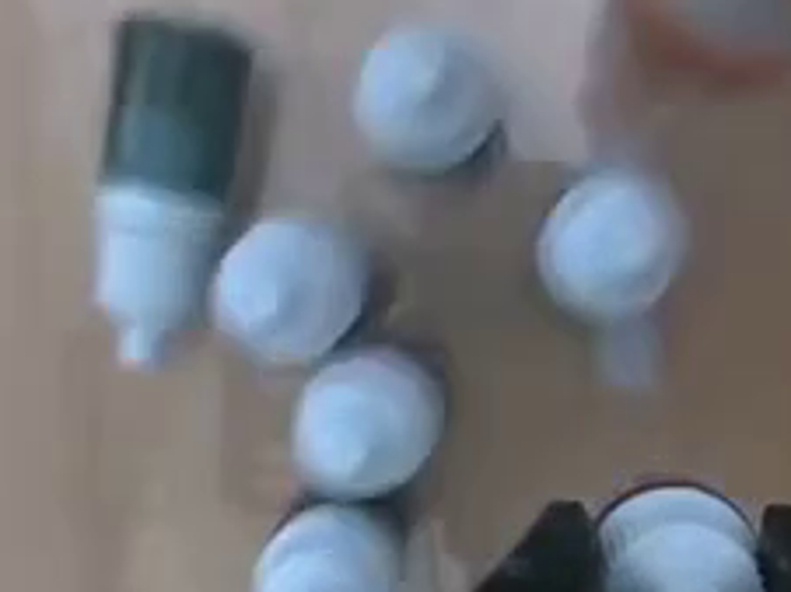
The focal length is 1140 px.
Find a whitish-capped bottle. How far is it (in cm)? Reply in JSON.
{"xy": [677, 583], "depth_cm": 9.4}
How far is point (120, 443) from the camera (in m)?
0.184
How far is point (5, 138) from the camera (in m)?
0.177
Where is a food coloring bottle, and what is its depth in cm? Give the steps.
Location: (369, 418)
Edges: (367, 348), (367, 499)
Size in the image = 499 - 348 = 151 px
Physical size ≈ 2.0 cm
Distance = focal length × physical size / size in the image = 1140 × 2.0 / 151 = 15.1 cm
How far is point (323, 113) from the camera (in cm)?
18.1
